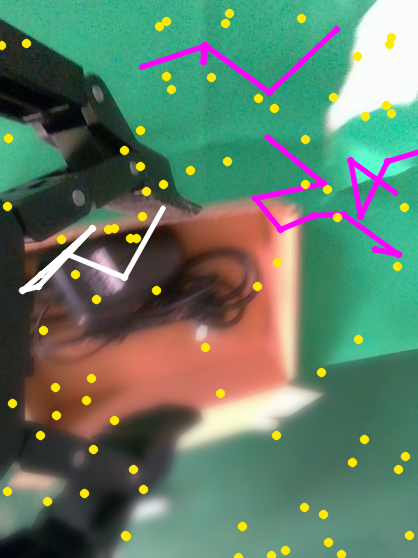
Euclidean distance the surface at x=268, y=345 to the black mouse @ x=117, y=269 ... 19.8 cm
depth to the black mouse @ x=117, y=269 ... 30.3 cm
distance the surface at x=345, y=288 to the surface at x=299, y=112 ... 19.9 cm
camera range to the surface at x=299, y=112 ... 33.4 cm
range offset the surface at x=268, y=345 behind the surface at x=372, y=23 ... 9.5 cm
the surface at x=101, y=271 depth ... 29.9 cm
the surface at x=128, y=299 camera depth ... 31.6 cm
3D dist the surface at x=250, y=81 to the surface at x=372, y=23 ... 11.9 cm
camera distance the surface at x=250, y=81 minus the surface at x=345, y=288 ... -12.2 cm
